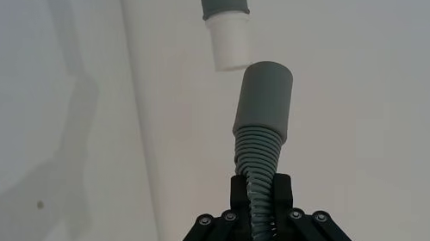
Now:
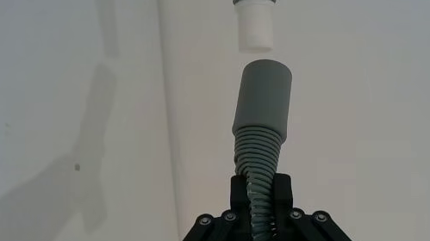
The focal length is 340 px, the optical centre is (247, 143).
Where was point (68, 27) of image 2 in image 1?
[15, 51]
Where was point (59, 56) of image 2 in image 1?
[6, 86]
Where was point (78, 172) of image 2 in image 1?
[39, 216]
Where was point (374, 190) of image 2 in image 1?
[361, 196]
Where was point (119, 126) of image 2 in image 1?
[84, 156]
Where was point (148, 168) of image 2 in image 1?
[121, 196]
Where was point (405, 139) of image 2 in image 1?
[390, 142]
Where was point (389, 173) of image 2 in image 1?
[375, 177]
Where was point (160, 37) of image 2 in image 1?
[126, 50]
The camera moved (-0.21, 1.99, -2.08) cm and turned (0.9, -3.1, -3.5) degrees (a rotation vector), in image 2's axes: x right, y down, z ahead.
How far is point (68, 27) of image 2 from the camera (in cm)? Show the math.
Same point in image 1: (15, 51)
Lens distortion: small
Without the rotation = (15, 51) rotated by (-0.9, 3.1, 3.5) degrees = (47, 47)
Parallax in x = 47 − 68 = -21 px
Pixels from centre = 47 − 247 = -200 px
Depth = (focal length × move right − pixels from centre × move ahead) / parallax = (340 × (-0.21) − (-200) × (-2.08)) / (-21) = (-71.4 − 416) / (-21) = -487.4 / (-21) = 23.2 cm
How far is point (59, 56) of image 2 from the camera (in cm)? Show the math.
Same point in image 1: (6, 86)
Lens distortion: small
Without the rotation = (6, 86) rotated by (-0.9, 3.1, 3.5) degrees = (37, 80)
Parallax in y = 80 − 56 = 24 px
Pixels from centre = 80 − 143 = -63 px
Depth = (focal length × move down − pixels from centre × move ahead) / parallax = (340 × 1.99 − (-63) × (-2.08)) / 24 = (676.6 − 131.04) / 24 = 545.56 / 24 = 22.7 cm
